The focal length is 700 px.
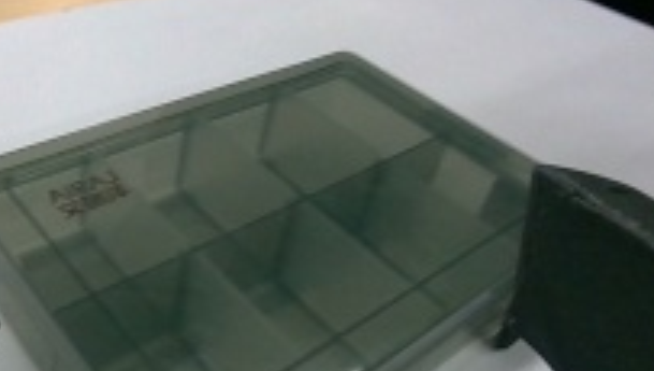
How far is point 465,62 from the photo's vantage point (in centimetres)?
47.5

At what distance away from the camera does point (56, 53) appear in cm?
37.4

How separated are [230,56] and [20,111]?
0.137m

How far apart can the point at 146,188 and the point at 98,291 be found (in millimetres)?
99

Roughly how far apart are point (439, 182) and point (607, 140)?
0.500 ft

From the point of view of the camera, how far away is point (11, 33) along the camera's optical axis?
1.246ft

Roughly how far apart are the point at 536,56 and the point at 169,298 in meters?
0.377

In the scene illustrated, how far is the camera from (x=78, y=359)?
0.179 metres

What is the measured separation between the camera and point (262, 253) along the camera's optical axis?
0.835 ft

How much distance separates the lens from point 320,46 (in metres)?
0.453

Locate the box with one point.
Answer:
[243,253]

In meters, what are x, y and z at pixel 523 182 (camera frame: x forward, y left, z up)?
(0.306, -0.078, 0.002)

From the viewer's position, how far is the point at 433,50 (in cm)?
48.4

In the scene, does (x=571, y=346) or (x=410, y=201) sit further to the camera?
(x=410, y=201)

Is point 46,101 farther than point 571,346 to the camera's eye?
Yes

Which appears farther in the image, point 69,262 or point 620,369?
point 69,262

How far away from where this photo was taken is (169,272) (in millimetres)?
212

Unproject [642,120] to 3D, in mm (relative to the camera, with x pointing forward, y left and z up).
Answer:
(461, -187, 40)
